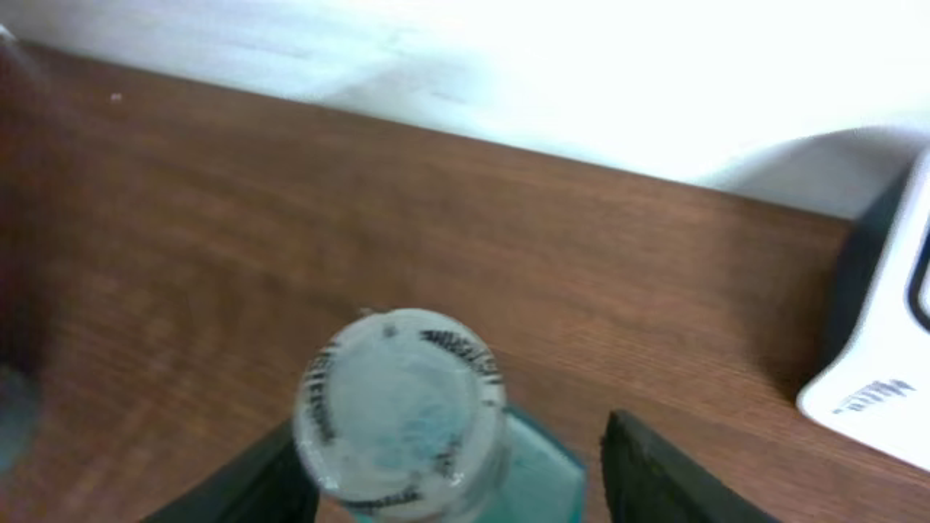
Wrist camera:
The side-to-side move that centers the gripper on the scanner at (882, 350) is 0.16 m to the right.
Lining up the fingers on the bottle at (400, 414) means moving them 0.01 m to the left and 0.02 m up.
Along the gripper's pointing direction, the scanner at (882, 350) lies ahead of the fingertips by 0.08 m.
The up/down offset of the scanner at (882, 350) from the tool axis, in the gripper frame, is 0.04 m down.
